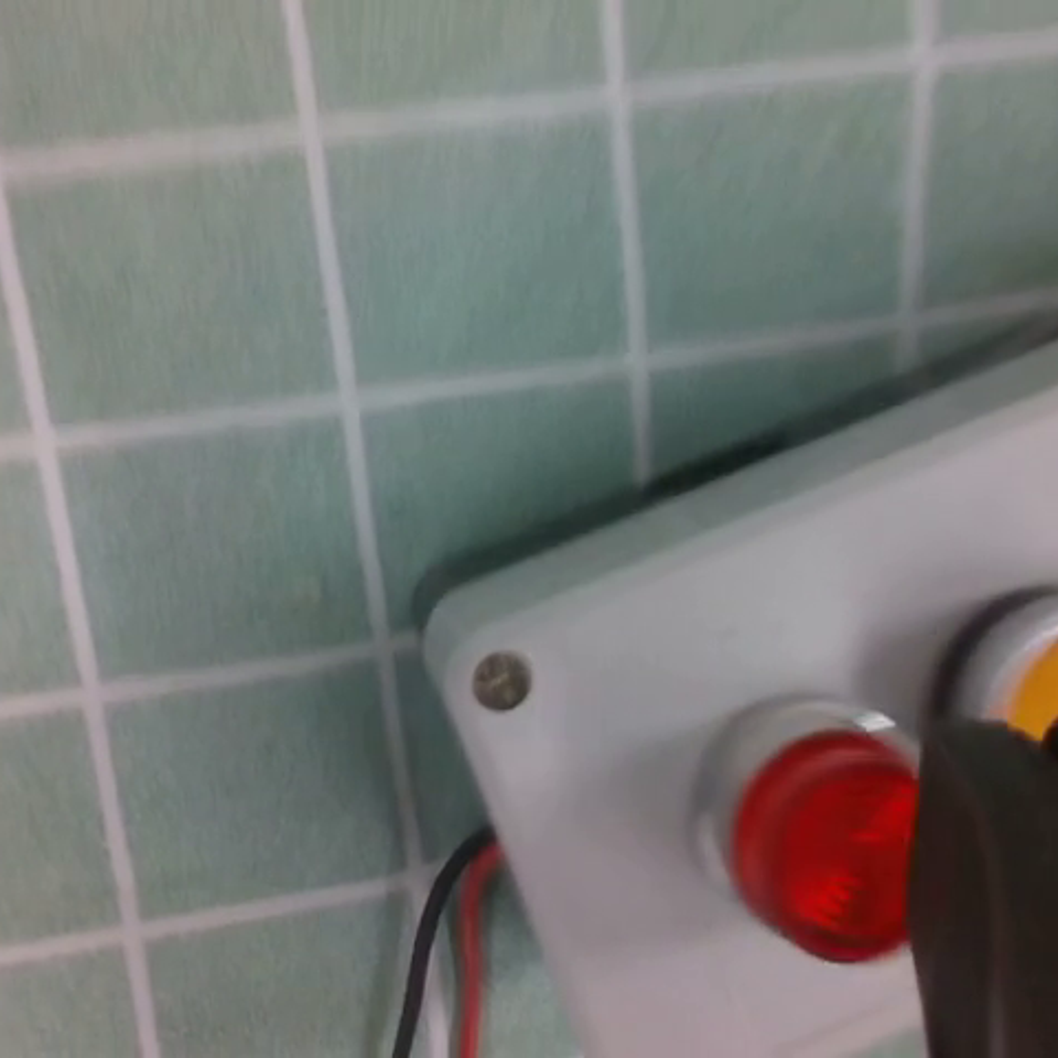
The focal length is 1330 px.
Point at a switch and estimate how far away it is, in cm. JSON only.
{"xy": [829, 838], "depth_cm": 14.5}
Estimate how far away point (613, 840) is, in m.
0.163
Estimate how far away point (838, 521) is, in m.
0.160
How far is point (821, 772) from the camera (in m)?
0.145
